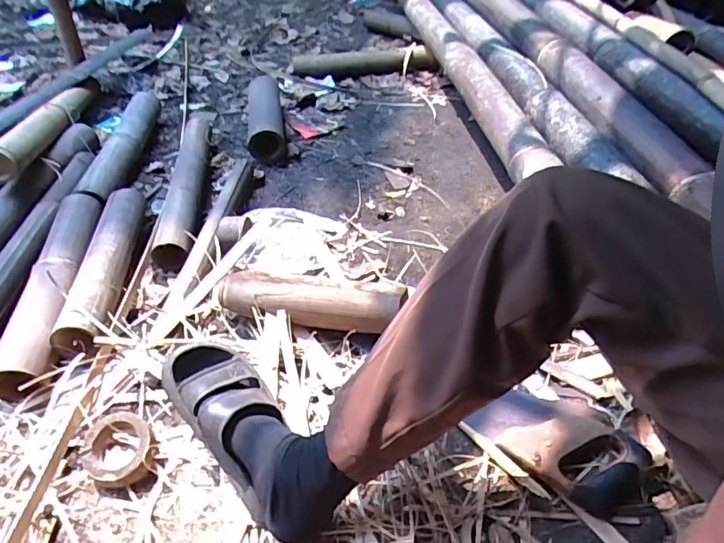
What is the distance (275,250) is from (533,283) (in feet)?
2.043

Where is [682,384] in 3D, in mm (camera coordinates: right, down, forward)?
(252, 89, 409)

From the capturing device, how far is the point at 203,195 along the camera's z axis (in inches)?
43.61

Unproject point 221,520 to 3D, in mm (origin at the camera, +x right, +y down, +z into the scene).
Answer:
(-167, 296, 619)

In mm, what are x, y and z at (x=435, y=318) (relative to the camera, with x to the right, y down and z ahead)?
(69, 44, 494)

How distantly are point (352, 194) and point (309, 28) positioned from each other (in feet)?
3.789

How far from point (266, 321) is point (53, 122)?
813 mm

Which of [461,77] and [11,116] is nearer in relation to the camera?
[461,77]

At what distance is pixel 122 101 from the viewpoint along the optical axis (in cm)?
151.3

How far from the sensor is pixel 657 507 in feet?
2.006

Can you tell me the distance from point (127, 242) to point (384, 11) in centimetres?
144.4

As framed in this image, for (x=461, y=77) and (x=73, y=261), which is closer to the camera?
(x=73, y=261)

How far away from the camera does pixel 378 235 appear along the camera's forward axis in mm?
1004

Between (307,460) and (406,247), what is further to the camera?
(406,247)

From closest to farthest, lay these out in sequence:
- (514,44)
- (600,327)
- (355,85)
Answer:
(600,327)
(514,44)
(355,85)

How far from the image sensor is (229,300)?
2.664 ft

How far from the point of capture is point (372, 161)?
1.195 meters

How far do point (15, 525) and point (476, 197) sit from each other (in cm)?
90.7

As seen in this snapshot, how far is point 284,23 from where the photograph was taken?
6.698ft

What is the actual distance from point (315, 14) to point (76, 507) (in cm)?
197.5

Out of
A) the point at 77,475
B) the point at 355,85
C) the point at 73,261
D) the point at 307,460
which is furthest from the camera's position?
the point at 355,85

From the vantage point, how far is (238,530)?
1.988ft

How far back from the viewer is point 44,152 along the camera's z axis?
1118 mm
